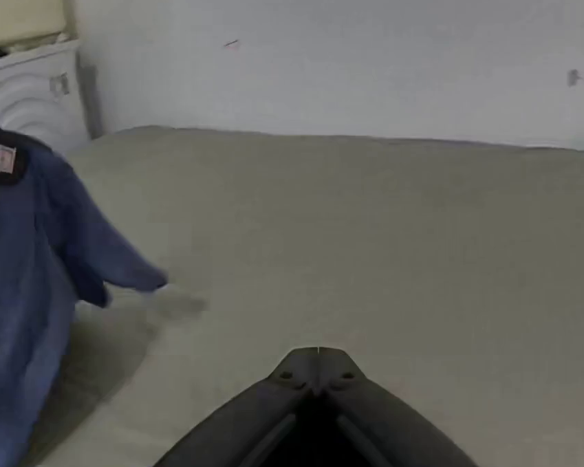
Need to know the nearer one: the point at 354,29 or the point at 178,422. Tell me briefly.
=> The point at 178,422 is nearer.
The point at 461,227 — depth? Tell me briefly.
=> Its depth is about 55.4 cm.
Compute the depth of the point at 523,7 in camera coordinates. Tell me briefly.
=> Somewhere near 73.8 cm.
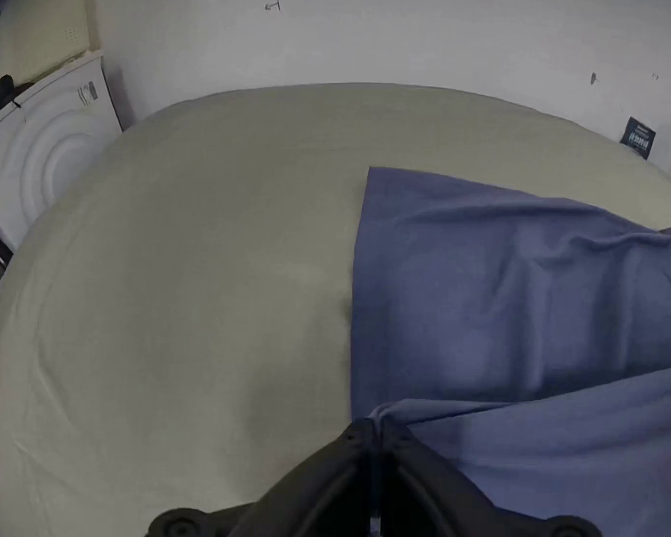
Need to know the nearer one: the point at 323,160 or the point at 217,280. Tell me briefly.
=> The point at 217,280 is nearer.
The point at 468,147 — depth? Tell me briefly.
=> Its depth is about 32.6 cm.
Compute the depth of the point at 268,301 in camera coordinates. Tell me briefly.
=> Somewhere near 17.8 cm.
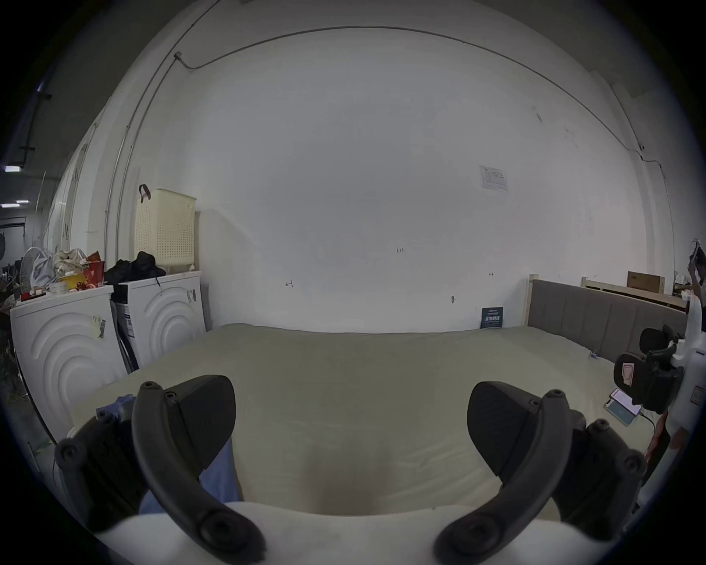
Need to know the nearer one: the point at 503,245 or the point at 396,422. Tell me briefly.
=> The point at 396,422 is nearer.
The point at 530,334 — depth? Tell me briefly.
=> Its depth is about 88.9 cm.
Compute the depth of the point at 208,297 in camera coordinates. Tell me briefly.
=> Somewhere near 122.3 cm.
